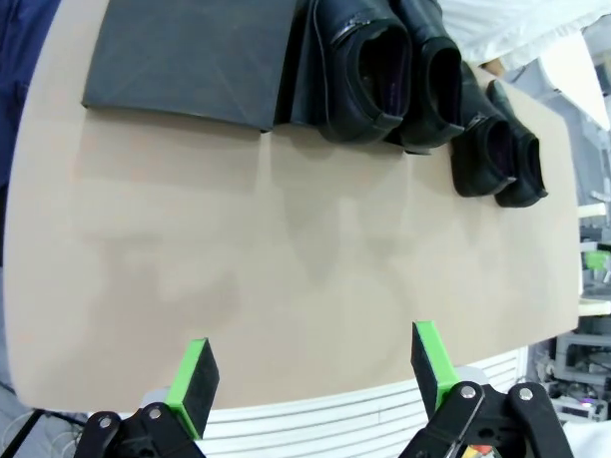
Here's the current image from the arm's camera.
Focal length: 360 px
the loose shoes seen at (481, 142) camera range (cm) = 51.9
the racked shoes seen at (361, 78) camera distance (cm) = 34.7
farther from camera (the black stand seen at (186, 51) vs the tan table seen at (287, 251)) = tan table
